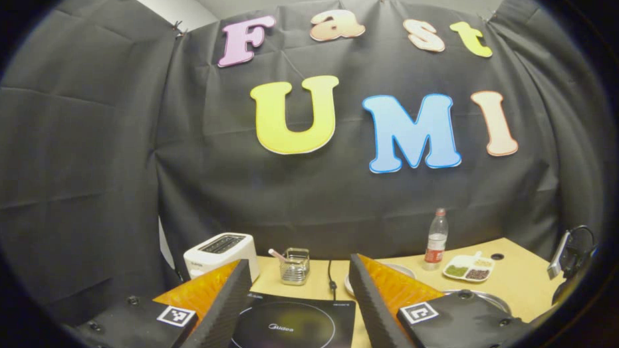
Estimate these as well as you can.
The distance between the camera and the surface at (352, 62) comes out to 74.1cm.
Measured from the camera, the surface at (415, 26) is 69.4cm away.
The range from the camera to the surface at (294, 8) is 78.1cm.
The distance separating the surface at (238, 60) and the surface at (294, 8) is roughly 46.5cm.
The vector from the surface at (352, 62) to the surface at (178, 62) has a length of 90.3cm.
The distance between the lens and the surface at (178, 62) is 83.6cm.
